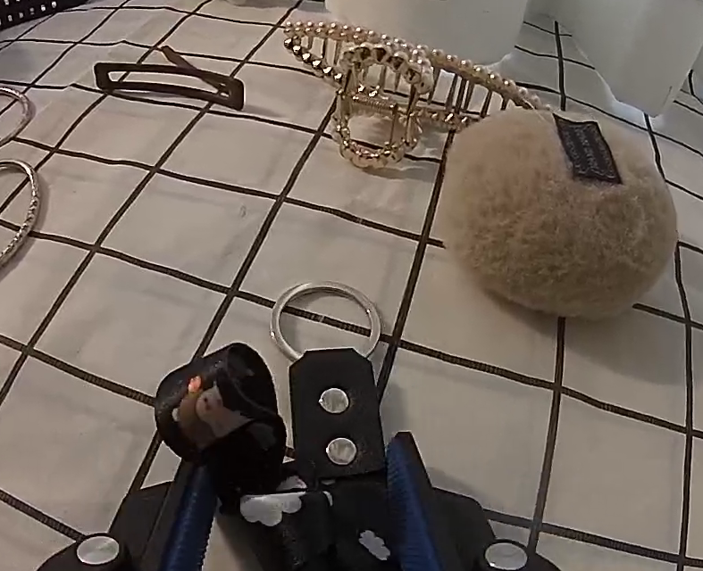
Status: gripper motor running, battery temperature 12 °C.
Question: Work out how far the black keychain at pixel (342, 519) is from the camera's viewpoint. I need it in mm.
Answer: 102

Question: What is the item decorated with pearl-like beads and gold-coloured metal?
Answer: A hair claw clip

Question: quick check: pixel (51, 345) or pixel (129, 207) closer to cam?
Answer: pixel (51, 345)

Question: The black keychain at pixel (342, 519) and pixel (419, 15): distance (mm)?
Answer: 198

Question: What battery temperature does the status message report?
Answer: The reported battery temperature is 12 °C.

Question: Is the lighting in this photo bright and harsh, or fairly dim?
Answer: Fairly dim

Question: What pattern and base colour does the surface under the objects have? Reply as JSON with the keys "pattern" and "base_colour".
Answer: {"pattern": "grid of dark lines", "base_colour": "white"}

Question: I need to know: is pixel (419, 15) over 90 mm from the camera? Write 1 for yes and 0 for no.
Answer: 1

